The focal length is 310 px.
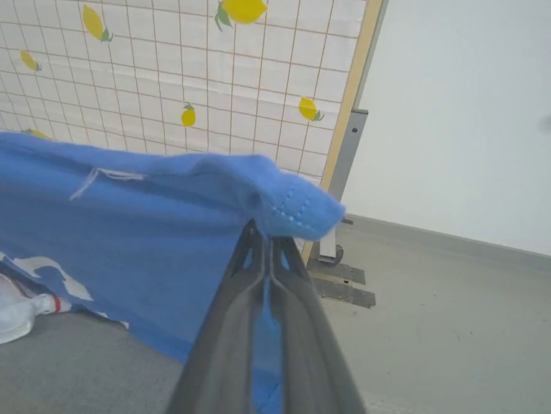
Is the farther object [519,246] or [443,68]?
[519,246]

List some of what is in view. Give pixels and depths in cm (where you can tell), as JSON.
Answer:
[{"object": "white wall", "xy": [508, 102], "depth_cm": 57.7}, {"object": "garment", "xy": [105, 226]}]

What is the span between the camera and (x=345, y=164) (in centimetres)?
65.5

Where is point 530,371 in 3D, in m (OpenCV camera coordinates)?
(0.450, 0.290, 0.553)

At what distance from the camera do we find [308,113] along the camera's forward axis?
1.576 feet

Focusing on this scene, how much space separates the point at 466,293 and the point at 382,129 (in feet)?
1.322

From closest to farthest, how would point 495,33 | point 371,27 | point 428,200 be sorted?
1. point 371,27
2. point 495,33
3. point 428,200

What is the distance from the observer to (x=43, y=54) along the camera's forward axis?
499 mm

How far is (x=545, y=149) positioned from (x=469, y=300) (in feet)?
1.107

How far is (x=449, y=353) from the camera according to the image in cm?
56.0

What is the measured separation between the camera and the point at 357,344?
0.548m

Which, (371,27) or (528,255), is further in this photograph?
(528,255)

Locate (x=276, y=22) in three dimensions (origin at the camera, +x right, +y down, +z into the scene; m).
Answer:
(0.001, -0.256, 0.414)

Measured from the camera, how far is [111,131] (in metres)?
0.571

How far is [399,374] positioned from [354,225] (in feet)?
1.166

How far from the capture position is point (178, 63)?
0.471 metres

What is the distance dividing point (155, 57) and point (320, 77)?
0.870 ft

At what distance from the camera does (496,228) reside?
73.7 centimetres
